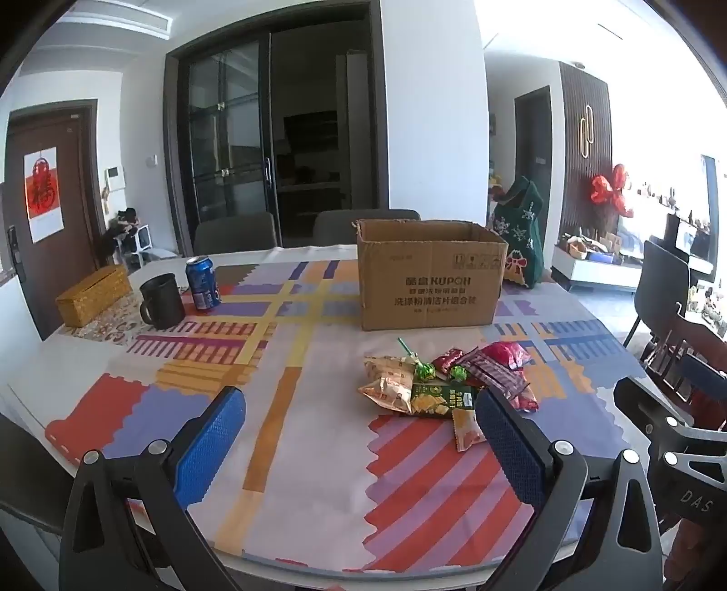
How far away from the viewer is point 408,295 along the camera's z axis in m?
0.423

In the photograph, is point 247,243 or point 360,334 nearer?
point 360,334

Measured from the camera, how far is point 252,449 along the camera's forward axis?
25.8cm

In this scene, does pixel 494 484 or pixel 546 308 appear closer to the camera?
pixel 494 484

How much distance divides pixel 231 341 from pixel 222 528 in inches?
12.55

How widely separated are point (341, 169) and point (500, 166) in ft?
9.513

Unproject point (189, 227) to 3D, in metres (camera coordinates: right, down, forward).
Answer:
(-1.305, -0.624, 1.782)

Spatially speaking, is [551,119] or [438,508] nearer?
[438,508]

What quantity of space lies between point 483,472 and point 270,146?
74.04 inches

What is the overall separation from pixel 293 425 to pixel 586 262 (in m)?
2.645

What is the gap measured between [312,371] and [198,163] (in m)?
1.998

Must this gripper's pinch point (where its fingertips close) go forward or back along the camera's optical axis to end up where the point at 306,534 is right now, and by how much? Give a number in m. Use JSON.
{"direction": "forward", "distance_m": 0.048}

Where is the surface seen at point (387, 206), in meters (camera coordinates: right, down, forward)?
(0.162, -0.601, 1.548)

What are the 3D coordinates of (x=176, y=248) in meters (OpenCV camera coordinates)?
(-1.414, -0.467, 1.776)

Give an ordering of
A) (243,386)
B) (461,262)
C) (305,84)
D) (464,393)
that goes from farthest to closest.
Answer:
(305,84) → (461,262) → (243,386) → (464,393)

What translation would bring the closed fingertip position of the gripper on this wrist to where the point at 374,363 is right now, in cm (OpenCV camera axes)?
(1.8, 3.2, 20.9)

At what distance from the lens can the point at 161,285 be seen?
1.481 ft

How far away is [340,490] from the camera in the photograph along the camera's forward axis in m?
0.219

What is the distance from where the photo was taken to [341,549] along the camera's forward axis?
6.55 inches

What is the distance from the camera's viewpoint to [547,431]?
0.250 meters

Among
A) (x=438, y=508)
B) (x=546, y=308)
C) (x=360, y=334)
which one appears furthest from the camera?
(x=546, y=308)

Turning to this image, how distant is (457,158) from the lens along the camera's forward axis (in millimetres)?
1372

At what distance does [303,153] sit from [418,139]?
255.3 centimetres

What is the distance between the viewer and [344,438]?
0.276 meters

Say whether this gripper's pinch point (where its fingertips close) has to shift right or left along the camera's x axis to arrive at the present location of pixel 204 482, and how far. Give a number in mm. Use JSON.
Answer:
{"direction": "left", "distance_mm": 48}

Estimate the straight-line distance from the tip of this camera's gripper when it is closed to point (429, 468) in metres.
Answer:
0.174

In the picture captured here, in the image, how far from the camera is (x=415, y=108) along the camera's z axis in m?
1.250
